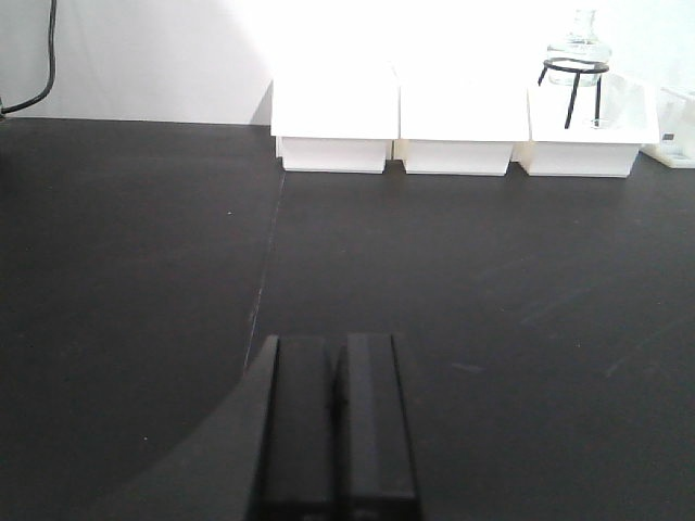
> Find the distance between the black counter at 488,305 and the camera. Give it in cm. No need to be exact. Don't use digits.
Forty-two centimetres.
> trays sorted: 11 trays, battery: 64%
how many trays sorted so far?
11 trays have been sorted.
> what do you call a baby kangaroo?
a joey
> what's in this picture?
A wrist or gripper camera view of a mostly empty black surface, with white trays and a glass vessel on a stand at the back.
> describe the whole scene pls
A wide black surface fills most of the view, with dark gripper fingers at the bottom center. Three white trays sit in a row along the back against a pale wall, and a clear glass vessel on a black stand is at the right. A dark cable hangs at the upper left.
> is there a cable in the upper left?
Yes, a dark cable hangs there.
